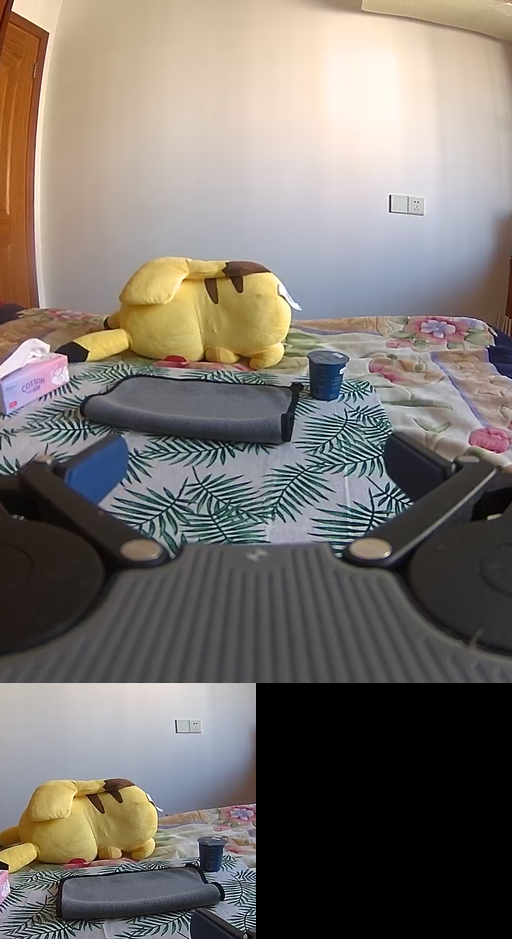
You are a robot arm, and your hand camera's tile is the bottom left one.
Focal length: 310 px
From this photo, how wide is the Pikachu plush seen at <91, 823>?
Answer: That'd be about 21.3 centimetres.
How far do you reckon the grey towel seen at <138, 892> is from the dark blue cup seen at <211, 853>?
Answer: Approximately 20.2 centimetres.
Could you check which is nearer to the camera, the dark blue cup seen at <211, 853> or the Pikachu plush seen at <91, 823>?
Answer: The dark blue cup is closest.
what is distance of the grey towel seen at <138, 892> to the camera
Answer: Looks like 54.6 centimetres.
